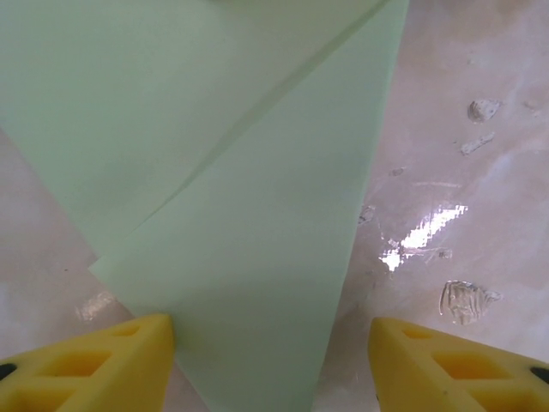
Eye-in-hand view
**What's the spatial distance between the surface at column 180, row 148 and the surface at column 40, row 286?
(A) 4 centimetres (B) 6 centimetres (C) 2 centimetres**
B

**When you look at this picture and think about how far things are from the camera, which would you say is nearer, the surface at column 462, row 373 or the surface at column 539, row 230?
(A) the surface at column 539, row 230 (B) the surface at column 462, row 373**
B

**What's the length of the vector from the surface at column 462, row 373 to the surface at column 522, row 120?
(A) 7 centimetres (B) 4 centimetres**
A

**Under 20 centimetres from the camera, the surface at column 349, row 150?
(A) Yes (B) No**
A

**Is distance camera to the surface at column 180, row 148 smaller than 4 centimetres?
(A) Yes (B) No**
B

